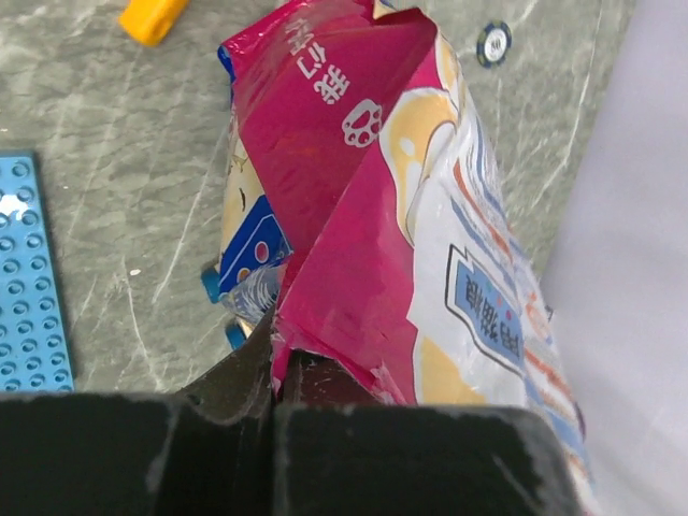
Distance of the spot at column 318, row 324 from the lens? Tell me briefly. That's 107 millimeters.
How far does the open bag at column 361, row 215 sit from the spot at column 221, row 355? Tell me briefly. My estimate is 348 millimeters.
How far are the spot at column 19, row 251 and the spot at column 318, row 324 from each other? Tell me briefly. Roughly 275 millimeters in a straight line.
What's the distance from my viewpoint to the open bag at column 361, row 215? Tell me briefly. Roughly 121 millimeters.
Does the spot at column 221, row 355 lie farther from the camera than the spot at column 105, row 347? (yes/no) yes
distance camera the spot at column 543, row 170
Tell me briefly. The spot at column 543, row 170 sits about 552 millimeters away.
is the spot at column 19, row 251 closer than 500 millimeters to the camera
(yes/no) yes
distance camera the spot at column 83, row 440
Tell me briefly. It's roughly 31 millimeters from the lens.
